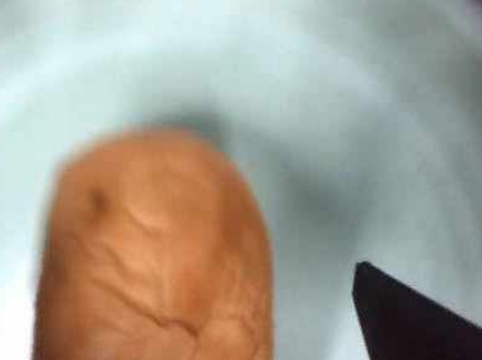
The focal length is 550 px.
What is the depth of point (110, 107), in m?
0.144
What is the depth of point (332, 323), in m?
0.141
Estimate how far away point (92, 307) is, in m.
0.100
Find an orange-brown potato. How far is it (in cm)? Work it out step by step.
Pixel: (152, 332)
Edges: (39, 287), (270, 287)
Size in pixels = 270 - 39 = 231 px
Physical size ~ 4.4 cm
Distance = focal length * physical size / size in pixels = 550 * 4.4 / 231 = 10.5 cm
